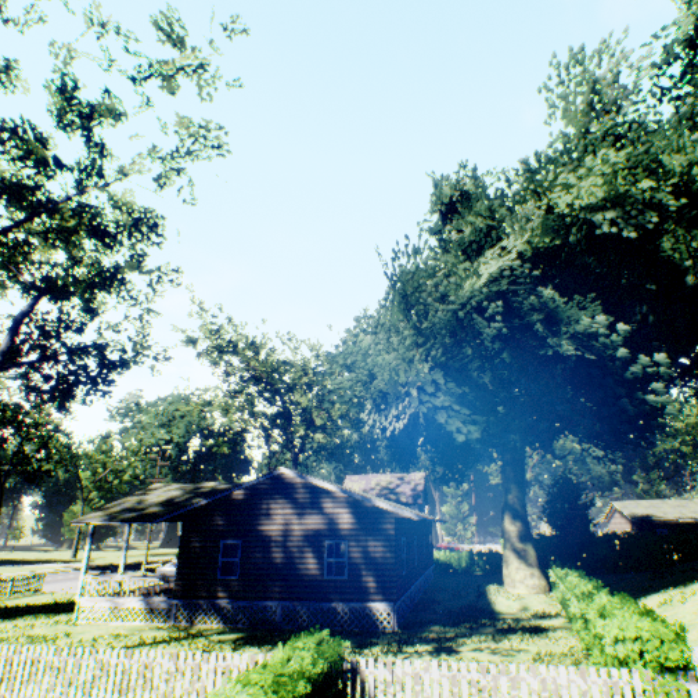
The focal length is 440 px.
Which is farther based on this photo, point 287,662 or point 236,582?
point 236,582

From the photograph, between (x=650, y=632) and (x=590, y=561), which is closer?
(x=650, y=632)

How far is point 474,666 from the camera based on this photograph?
27.6ft

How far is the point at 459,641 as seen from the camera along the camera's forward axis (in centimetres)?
1514

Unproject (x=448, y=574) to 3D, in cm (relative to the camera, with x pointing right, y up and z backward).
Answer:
(895, -2028, -3770)

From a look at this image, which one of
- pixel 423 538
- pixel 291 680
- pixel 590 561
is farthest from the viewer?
pixel 590 561

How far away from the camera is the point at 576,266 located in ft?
62.9

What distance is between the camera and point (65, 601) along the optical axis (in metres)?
27.2

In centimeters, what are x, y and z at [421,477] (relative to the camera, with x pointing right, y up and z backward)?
(1040, -1821, -6044)

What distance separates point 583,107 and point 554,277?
28.6ft

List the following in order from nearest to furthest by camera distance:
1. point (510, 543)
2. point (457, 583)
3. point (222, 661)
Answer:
point (222, 661), point (510, 543), point (457, 583)

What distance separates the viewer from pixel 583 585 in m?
15.9

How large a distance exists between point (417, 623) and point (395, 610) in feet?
6.29

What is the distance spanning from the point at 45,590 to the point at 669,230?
145ft

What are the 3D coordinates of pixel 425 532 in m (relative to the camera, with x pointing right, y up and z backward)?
(5.71, -13.53, -31.16)

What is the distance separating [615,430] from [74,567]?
58421 millimetres

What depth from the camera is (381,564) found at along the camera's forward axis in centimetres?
1817

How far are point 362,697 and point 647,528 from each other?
48.7m

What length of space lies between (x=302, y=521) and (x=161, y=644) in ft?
22.2

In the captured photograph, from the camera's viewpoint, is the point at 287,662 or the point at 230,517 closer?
the point at 287,662

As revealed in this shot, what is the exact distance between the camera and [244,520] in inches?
806

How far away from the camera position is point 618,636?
8.12m

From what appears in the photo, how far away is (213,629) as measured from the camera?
18583mm
